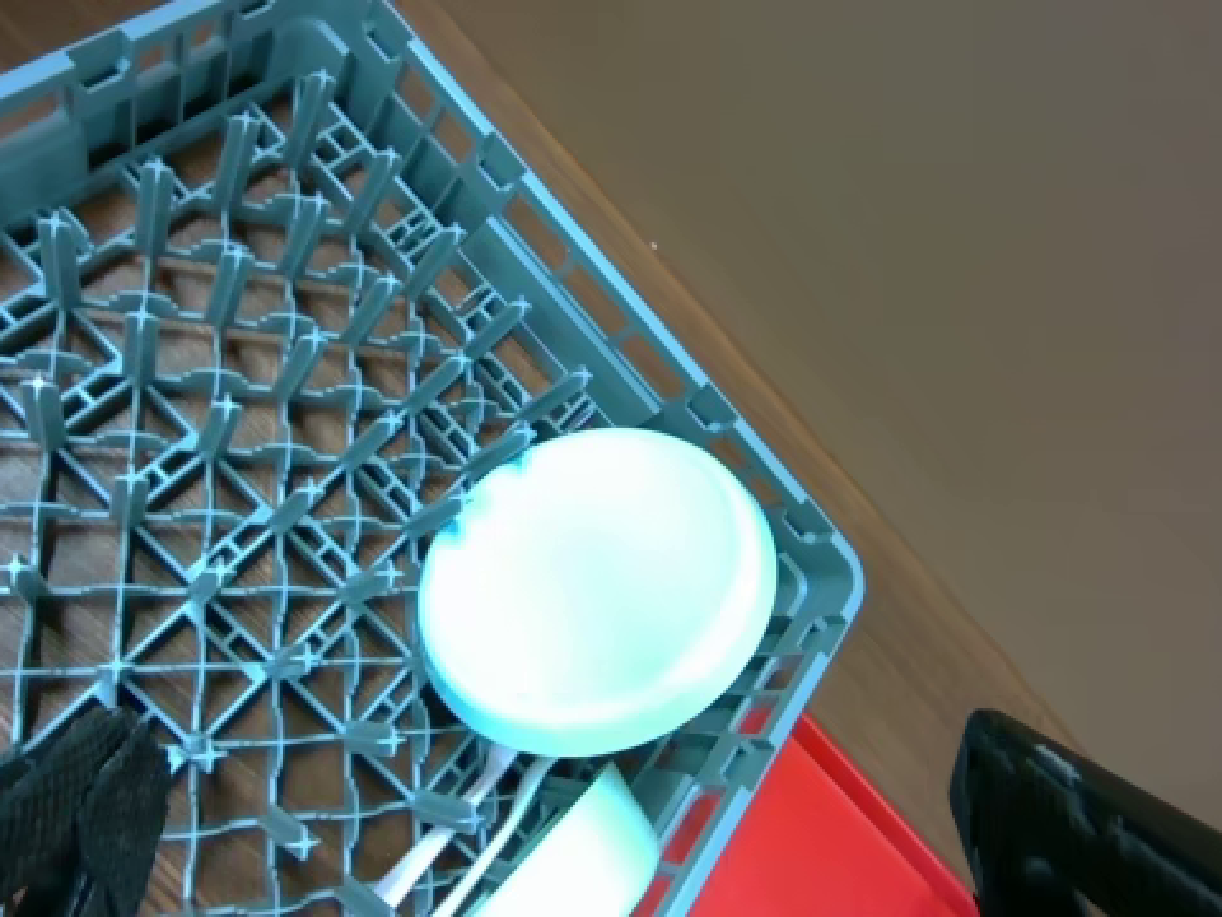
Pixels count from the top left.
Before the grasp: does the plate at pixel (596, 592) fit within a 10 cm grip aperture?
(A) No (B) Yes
A
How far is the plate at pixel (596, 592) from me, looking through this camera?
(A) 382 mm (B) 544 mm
A
